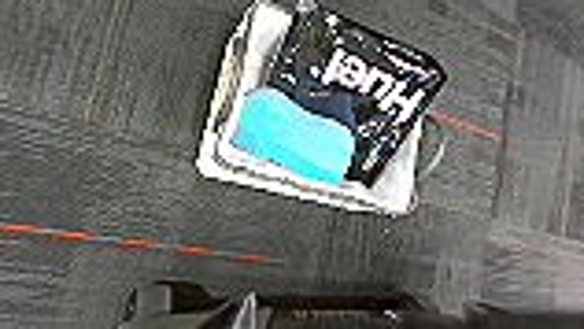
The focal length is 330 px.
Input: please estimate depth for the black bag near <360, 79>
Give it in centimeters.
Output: 57.0
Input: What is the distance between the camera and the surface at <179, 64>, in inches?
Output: 25.3
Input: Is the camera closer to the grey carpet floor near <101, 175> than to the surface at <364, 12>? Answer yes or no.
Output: yes
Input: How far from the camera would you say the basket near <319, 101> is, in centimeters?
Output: 61.4
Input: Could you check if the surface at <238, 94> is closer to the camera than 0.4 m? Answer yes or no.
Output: no
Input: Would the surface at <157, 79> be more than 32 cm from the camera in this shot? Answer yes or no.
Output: yes
